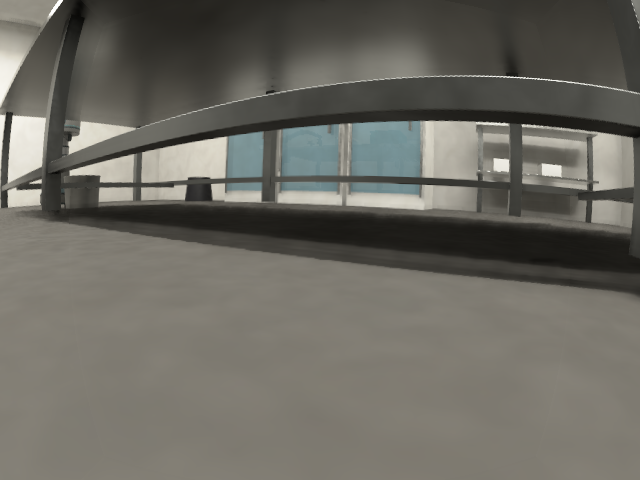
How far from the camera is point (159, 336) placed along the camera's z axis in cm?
16.8

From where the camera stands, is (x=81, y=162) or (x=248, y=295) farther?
(x=81, y=162)

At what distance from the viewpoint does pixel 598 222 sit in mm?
3000

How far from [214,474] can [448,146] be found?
14.253 ft

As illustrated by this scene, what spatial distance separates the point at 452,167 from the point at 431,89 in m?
3.987

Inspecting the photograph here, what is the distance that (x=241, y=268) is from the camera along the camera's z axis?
0.354 m

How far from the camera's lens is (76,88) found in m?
1.561

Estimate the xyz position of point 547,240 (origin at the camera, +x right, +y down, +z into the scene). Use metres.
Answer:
(0.644, 0.001, 0.746)

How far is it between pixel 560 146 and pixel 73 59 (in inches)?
183.88

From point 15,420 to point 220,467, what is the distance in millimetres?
88

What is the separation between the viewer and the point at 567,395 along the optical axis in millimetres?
104

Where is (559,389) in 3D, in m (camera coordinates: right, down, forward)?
(0.114, 0.071, 0.110)

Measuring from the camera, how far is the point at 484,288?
0.949ft

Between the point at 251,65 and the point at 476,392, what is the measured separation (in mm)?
1906

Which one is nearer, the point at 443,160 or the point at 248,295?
the point at 248,295

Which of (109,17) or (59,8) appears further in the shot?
(109,17)

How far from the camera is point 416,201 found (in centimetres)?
310.5

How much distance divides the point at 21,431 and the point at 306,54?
1.769 meters

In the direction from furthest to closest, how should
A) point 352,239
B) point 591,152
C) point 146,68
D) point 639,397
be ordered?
1. point 591,152
2. point 146,68
3. point 352,239
4. point 639,397

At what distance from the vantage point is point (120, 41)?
1.116m

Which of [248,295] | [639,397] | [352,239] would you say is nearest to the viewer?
[639,397]

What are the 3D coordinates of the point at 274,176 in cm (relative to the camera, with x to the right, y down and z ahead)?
(-31.4, -43.8, 215.9)

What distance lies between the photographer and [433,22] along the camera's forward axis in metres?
1.055
